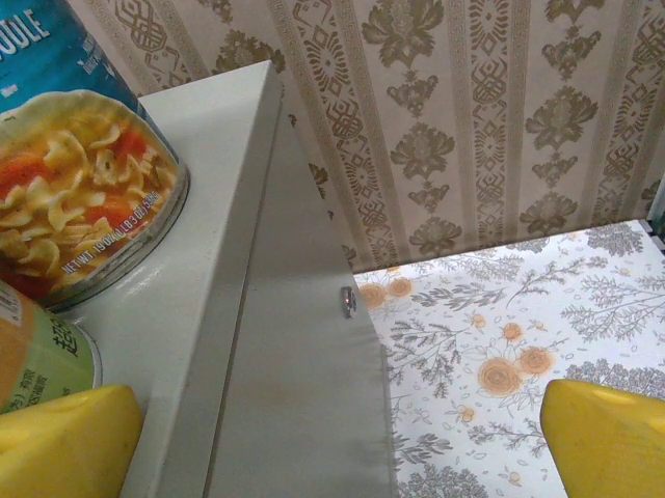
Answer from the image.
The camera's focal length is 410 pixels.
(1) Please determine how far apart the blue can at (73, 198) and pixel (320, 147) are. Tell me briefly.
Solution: Best guess: 0.338 m.
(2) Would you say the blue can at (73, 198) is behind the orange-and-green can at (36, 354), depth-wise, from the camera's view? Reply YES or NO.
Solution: YES
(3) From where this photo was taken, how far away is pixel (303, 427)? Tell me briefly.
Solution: About 0.173 m.
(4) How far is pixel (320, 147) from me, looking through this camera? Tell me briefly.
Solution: It's about 0.432 m away.
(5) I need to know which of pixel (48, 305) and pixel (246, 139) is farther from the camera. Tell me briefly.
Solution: Pixel (246, 139) is the farther one.
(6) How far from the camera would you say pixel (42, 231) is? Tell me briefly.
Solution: The depth is 0.111 m.
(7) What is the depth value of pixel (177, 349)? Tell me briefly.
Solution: Approximately 0.107 m.
